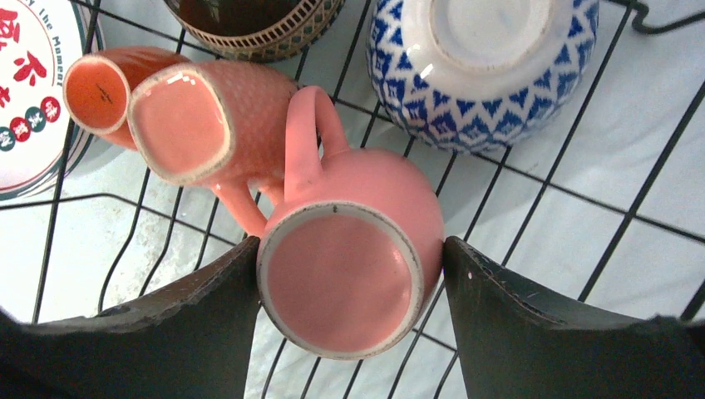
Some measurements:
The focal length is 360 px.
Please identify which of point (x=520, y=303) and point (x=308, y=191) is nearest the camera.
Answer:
point (x=520, y=303)
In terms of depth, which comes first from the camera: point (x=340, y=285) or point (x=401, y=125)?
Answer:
point (x=340, y=285)
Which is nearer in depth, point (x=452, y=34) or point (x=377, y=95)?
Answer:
point (x=452, y=34)
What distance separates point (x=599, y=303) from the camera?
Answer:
about 0.225 m
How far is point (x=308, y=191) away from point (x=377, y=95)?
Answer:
about 0.104 m
